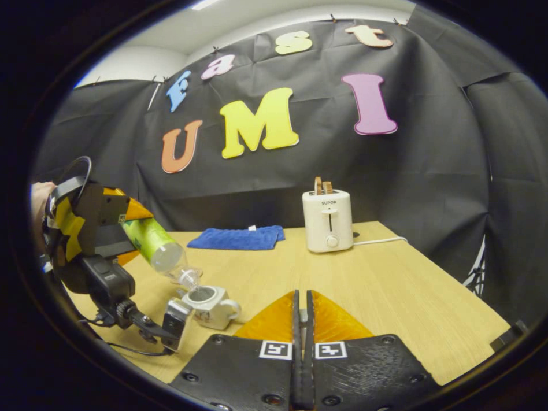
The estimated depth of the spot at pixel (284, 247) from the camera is 52.8 cm.
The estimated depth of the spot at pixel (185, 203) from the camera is 86.3 cm.
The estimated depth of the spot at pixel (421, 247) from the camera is 49.1 cm.
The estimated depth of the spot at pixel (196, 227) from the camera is 86.5 cm.
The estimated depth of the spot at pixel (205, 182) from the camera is 80.8 cm.
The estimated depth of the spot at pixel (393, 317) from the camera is 15.6 cm.
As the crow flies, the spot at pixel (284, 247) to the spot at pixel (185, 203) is 60.9 cm.
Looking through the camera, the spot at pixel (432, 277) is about 20.3 cm away.
